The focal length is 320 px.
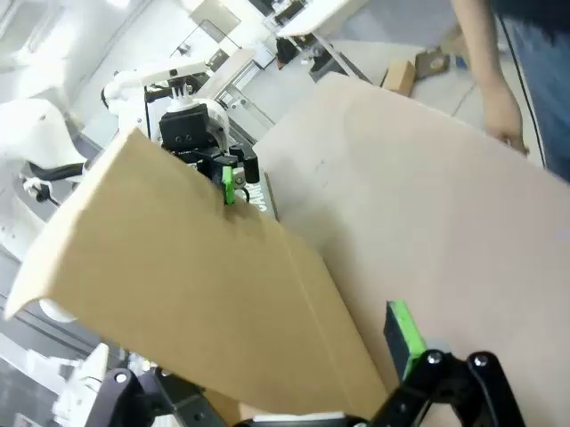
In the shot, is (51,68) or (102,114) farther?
(102,114)

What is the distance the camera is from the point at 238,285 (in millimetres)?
192

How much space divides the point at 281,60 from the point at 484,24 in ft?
14.775

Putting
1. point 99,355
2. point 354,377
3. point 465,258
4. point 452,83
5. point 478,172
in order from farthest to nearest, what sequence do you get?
point 452,83
point 99,355
point 478,172
point 465,258
point 354,377

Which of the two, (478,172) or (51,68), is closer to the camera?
(478,172)

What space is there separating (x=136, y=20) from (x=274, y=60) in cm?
245.8

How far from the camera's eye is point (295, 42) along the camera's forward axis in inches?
157.53

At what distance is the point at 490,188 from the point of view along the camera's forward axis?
10.97 inches

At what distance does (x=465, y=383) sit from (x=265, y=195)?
49.8 centimetres

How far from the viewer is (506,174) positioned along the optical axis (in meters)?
0.271

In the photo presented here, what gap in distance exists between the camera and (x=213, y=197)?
0.260 m

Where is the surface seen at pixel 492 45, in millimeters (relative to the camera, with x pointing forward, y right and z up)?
(319, 274, 232)

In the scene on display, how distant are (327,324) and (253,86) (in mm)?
5055

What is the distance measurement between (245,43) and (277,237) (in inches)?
216.74

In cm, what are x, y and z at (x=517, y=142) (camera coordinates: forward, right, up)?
(37.2, 33.3, 11.2)

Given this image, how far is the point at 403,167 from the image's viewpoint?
15.20 inches

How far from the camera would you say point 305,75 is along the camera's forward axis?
3487 mm

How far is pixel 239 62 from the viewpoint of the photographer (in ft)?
6.234

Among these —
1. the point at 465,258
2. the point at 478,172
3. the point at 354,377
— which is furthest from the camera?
the point at 478,172

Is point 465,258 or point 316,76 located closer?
point 465,258

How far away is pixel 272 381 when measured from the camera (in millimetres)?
148

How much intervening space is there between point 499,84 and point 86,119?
237.14 inches

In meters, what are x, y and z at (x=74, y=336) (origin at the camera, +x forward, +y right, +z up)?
(2.867, -2.330, -1.280)
